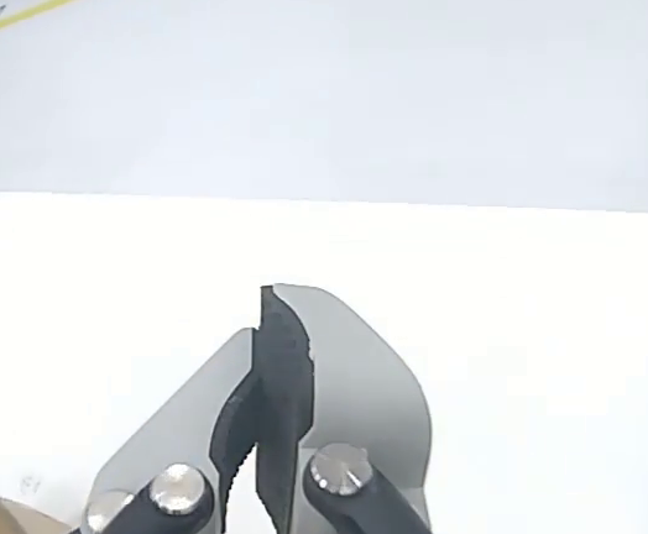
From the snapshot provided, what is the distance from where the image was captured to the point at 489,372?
1.035 feet

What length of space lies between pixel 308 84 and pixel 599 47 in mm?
713

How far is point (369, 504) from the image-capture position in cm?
8.0

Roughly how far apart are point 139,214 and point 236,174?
1042 mm

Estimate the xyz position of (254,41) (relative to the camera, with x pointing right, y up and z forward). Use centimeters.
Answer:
(-23.9, 69.7, 192.3)

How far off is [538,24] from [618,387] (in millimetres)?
1291

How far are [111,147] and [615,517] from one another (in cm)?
197.9

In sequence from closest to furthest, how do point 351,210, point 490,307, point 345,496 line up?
point 345,496 → point 490,307 → point 351,210

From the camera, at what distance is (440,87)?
4.643ft

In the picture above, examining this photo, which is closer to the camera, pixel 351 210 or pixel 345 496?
pixel 345 496

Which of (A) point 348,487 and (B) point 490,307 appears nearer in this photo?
(A) point 348,487

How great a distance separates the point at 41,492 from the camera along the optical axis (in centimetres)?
41.8

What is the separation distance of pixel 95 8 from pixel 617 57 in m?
2.395

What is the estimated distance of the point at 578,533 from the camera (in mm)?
255

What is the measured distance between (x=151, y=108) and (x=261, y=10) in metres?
0.482

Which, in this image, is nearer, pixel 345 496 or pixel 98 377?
pixel 345 496

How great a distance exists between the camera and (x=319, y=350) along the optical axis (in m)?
0.102

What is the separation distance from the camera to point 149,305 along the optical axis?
478mm

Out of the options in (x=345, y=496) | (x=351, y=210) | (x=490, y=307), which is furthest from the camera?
(x=351, y=210)

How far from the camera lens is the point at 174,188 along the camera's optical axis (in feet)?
5.482

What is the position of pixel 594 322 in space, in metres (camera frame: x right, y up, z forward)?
(0.132, -0.029, 0.305)

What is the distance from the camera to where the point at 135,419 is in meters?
0.415

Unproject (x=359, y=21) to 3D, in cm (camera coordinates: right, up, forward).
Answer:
(7.9, 66.4, 171.2)
